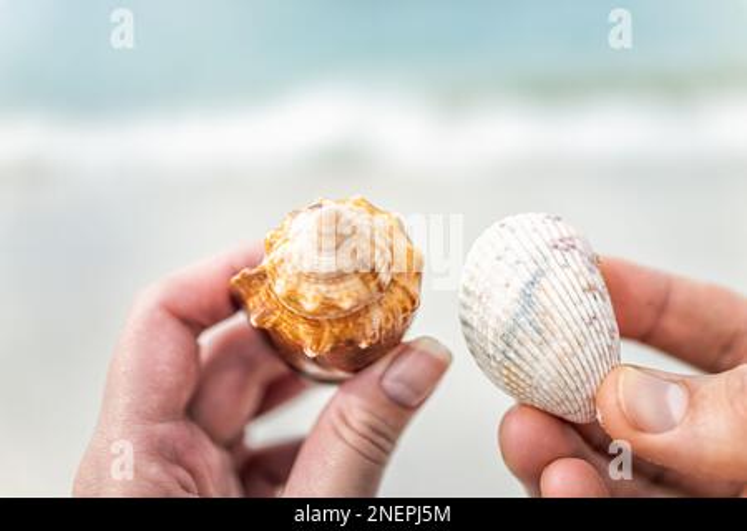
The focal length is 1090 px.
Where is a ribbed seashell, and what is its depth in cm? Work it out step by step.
Pixel: (540, 314)
Endpoints: (507, 218), (576, 422)
Apparent size = √((576 - 507)² + (422 - 218)²) = 215 px
Physical size ≈ 5.1 cm
Distance = focal length × physical size / apparent size = 1090 × 5.1 / 215 = 25.9 cm
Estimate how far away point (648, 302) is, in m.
0.31
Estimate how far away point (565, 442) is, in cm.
27.3
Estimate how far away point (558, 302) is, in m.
0.26
